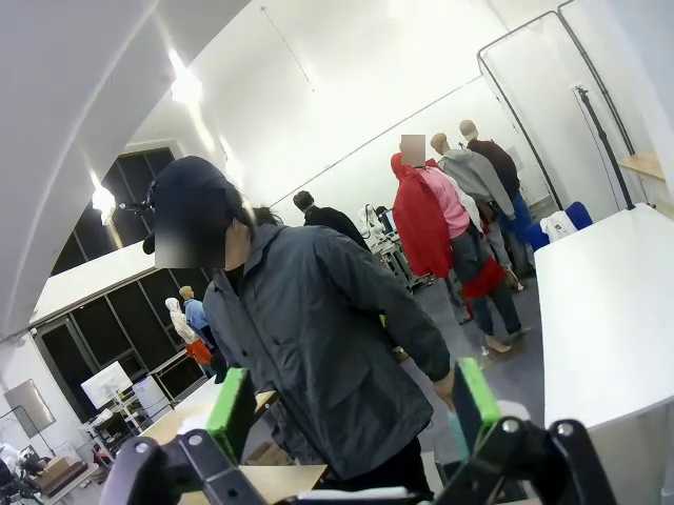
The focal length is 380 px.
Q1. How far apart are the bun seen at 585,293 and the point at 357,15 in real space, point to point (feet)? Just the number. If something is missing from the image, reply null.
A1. null

Q2. At what distance from the camera does the point at 77,463 appear (feet)? Just the number.
A2. 5.9

Q3. From the viewpoint of this shot, is the person seen at 316,347 under 2 feet away? (Y/N)
If something is missing from the image, reply null.
A3. N

